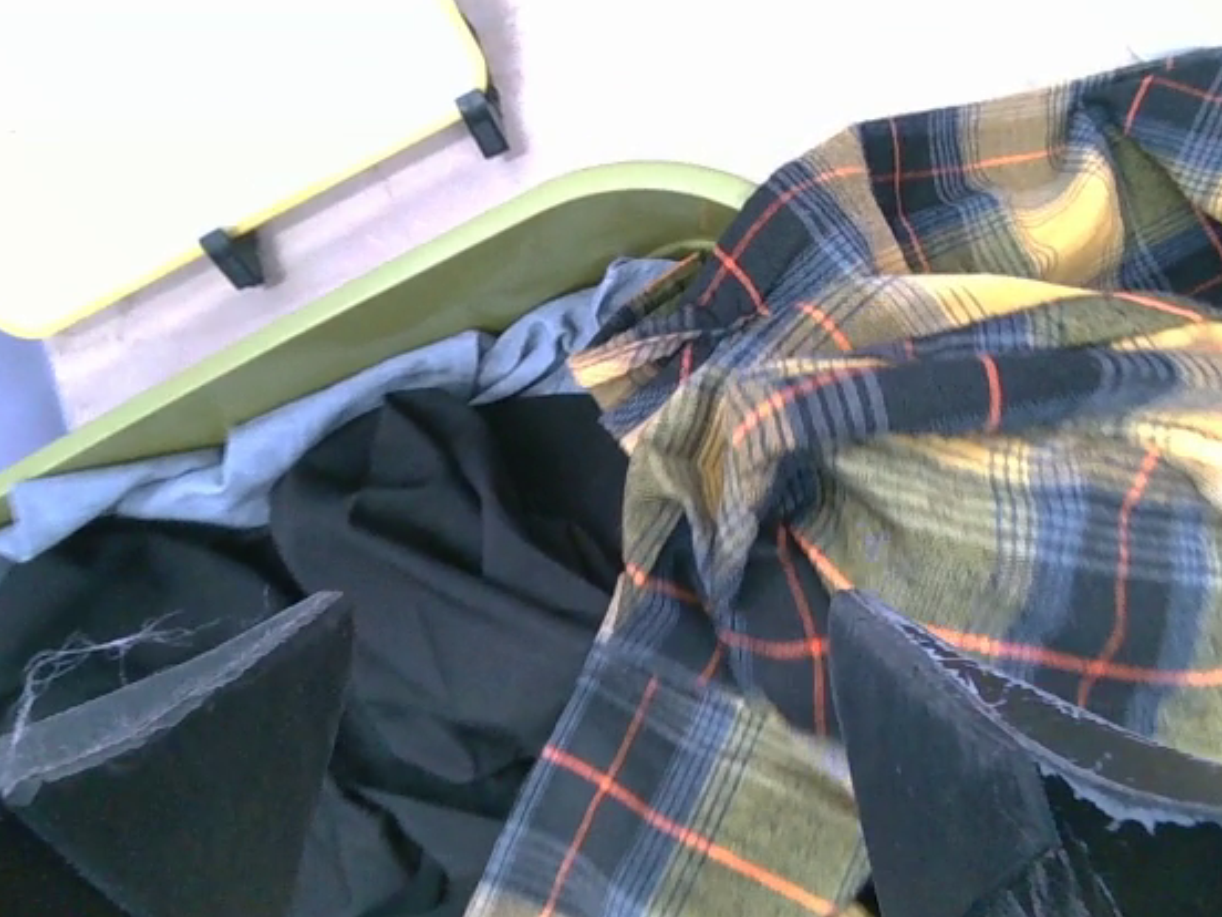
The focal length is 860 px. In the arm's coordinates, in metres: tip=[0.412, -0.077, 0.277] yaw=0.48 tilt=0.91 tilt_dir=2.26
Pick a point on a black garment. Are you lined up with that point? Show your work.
Black garment: at (461, 523)
Where the gripper would land if lowered straight down: (655, 583)
Gap right in the image ≈ -0.071 m
Gap up in the image ≈ 0.012 m
Image right, in the arm's axes = (cos(yaw), sin(yaw)) = (cos(0.48), sin(0.48)) = (0.887, 0.462)
Image up, in the arm's axes = (-sin(yaw), cos(yaw)) = (-0.462, 0.887)
Move = gap right × image right + gap up × image up = -0.071 × (0.887, 0.462) + 0.012 × (-0.462, 0.887) = (-0.069, -0.022) m
Target = tip + move = (0.412, -0.077) + (-0.069, -0.022) = (0.343, -0.099) m
Distance to move = √((-0.069)² + (-0.022)²) = 0.072 m
Lined up (within 0.02 m)? 0.072 ≥ 0.02, so no
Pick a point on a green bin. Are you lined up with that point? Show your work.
Green bin: at (541, 246)
Where the gripper would land if lowered straight down: (655, 583)
Gap right in the image ≈ -0.046 m
Gap up in the image ≈ 0.095 m
Image right, in the arm's axes = (cos(yaw), sin(yaw)) = (cos(0.48), sin(0.48)) = (0.887, 0.462)
Image up, in the arm's axes = (-sin(yaw), cos(yaw)) = (-0.462, 0.887)
Move = gap right × image right + gap up × image up = -0.046 × (0.887, 0.462) + 0.095 × (-0.462, 0.887) = (-0.085, 0.063) m
Target = tip + move = (0.412, -0.077) + (-0.085, 0.063) = (0.327, -0.014) m
Distance to move = √((-0.085)² + 0.063²) = 0.106 m
Lined up (within 0.02 m)? 0.106 ≥ 0.02, so no
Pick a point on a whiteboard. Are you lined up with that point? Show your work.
Whiteboard: at (136, 89)
Where the gripper would land if lowered straight down: (655, 583)
Gap right in the image ≈ -0.265 m
Gap up in the image ≈ 0.203 m
Image right, in the arm's axes = (cos(yaw), sin(yaw)) = (cos(0.48), sin(0.48)) = (0.887, 0.462)
Image up, in the arm's axes = (-sin(yaw), cos(yaw)) = (-0.462, 0.887)
Move = gap right × image right + gap up × image up = -0.265 × (0.887, 0.462) + 0.203 × (-0.462, 0.887) = (-0.329, 0.058) m
Target = tip + move = (0.412, -0.077) + (-0.329, 0.058) = (0.083, -0.019) m
Distance to move = √((-0.329)² + 0.058²) = 0.334 m
Lined up (within 0.02 m)? 0.334 ≥ 0.02, so no
